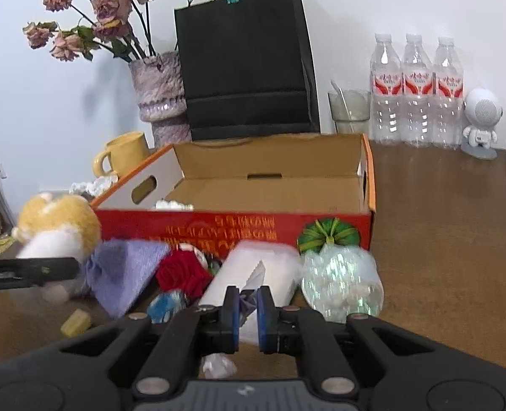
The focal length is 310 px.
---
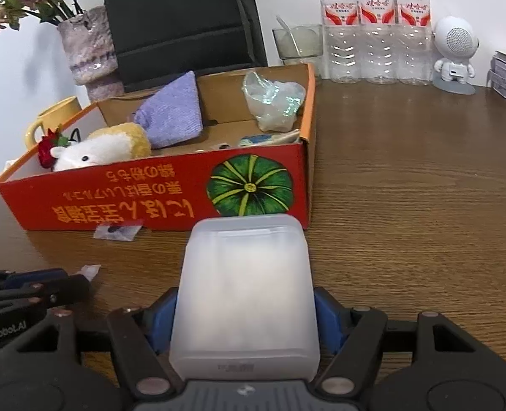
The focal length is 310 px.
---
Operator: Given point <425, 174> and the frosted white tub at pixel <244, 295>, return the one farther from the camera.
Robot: point <425, 174>
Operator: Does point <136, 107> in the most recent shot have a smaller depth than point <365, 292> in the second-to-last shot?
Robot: no
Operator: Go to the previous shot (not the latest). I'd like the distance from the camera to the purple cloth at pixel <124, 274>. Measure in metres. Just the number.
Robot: 0.296
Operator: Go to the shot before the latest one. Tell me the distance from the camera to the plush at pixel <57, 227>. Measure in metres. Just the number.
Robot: 0.239
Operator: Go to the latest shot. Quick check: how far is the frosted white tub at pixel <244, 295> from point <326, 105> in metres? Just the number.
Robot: 0.380
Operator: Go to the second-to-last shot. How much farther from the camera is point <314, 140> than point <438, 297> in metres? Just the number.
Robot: 0.222
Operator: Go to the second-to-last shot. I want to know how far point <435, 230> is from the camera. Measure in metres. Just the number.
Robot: 0.333
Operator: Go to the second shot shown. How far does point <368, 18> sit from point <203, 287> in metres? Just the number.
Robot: 0.501
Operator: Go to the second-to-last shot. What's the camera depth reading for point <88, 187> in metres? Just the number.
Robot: 0.597
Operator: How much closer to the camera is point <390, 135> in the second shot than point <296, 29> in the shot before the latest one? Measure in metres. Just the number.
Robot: 0.149
